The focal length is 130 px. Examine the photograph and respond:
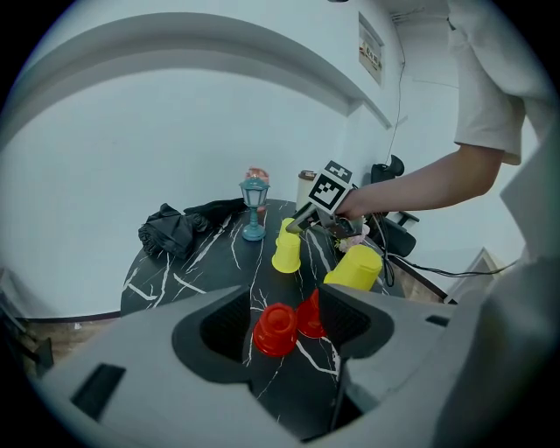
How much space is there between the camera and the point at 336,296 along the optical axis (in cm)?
7.7

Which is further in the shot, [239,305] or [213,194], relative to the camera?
[213,194]

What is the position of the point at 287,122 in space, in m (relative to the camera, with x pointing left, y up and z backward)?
(-0.026, 0.533, -0.617)

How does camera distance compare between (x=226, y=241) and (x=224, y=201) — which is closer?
(x=226, y=241)

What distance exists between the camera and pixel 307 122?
676mm

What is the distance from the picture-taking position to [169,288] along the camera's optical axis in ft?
0.703

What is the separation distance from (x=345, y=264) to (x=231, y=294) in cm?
14.3

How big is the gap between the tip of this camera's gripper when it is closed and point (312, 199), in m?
0.175

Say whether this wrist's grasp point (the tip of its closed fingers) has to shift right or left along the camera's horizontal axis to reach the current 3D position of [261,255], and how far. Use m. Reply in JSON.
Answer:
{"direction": "left", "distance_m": 0.066}

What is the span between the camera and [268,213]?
0.572 meters

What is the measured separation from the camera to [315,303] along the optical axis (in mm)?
170

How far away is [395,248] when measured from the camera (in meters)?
0.939

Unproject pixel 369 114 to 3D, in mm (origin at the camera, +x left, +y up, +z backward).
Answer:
(-710, 867, -782)

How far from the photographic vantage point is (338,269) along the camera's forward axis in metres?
0.175

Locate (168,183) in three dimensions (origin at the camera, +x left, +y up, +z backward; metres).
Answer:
(0.489, 0.158, -0.450)

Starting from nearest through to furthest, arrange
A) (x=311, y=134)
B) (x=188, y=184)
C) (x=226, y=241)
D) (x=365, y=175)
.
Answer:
1. (x=226, y=241)
2. (x=188, y=184)
3. (x=311, y=134)
4. (x=365, y=175)

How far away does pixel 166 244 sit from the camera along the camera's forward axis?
0.267 meters

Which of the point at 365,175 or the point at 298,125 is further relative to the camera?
the point at 365,175

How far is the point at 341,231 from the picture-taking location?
27.8 cm

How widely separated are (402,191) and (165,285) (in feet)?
1.695

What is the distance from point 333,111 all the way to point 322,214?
0.925 m

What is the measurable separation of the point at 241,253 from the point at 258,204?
142 mm

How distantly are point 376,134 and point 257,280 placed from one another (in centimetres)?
149.9

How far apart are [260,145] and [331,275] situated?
64.9cm

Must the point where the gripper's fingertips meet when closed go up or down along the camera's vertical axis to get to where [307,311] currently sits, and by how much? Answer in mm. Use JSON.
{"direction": "down", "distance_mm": 90}

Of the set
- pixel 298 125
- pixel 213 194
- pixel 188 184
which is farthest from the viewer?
pixel 298 125

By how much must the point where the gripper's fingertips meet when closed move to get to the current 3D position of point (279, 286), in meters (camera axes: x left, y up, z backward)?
(0.015, -0.093, -0.161)
